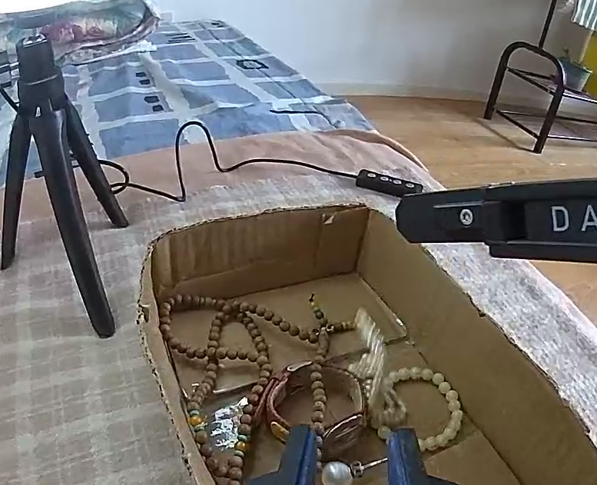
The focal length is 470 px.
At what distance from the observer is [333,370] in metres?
0.266

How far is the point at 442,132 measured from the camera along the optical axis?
1621mm

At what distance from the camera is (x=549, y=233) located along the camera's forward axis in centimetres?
9.1

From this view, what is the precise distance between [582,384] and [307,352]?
0.205m

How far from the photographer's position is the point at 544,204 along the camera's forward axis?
91 mm

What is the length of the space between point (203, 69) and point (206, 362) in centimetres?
76.8

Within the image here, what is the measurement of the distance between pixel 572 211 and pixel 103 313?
11.67 inches

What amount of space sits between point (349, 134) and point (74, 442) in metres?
0.502

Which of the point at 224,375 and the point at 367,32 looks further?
the point at 367,32

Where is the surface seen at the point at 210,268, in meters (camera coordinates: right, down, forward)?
(-0.059, 0.016, 0.315)

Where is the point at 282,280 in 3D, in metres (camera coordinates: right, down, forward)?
(-0.012, 0.027, 0.341)

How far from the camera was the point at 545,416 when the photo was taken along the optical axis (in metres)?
0.211

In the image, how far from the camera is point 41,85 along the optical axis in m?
0.259

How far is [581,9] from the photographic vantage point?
4.733ft

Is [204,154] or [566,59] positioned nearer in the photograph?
[204,154]

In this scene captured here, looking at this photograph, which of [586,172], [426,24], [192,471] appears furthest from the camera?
[426,24]

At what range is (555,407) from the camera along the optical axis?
206 millimetres

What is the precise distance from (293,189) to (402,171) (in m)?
0.140

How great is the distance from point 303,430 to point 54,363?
23.4 centimetres

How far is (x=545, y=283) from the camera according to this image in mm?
388

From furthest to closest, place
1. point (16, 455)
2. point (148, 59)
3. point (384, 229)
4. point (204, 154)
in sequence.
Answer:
point (148, 59) > point (204, 154) > point (384, 229) > point (16, 455)

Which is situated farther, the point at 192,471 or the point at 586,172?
the point at 586,172

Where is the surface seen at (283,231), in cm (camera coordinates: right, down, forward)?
(-1.0, -0.8, 32.4)
